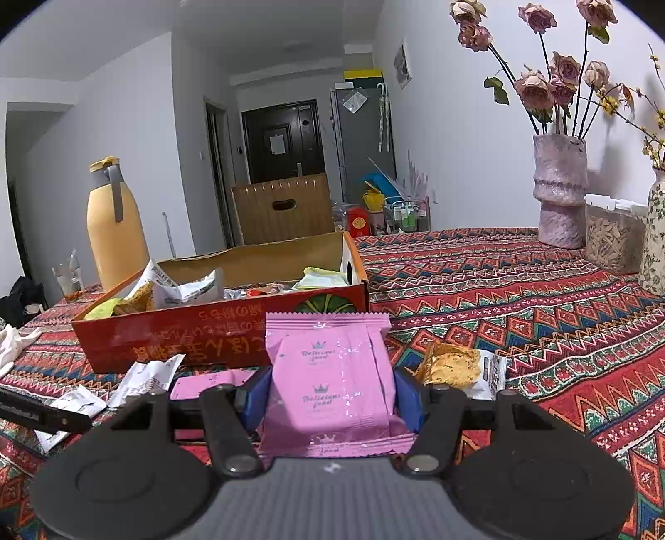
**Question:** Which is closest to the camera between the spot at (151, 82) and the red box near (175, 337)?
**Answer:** The red box near (175, 337).

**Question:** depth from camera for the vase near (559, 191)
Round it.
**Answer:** 46 centimeters.

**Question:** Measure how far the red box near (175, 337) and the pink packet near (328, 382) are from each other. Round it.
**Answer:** 19 centimeters.

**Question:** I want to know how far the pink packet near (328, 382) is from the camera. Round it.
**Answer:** 13 centimeters.

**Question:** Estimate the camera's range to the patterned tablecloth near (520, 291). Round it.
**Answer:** 35 centimeters.

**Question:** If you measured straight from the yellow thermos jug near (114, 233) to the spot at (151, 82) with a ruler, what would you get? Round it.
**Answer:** 273 centimeters.

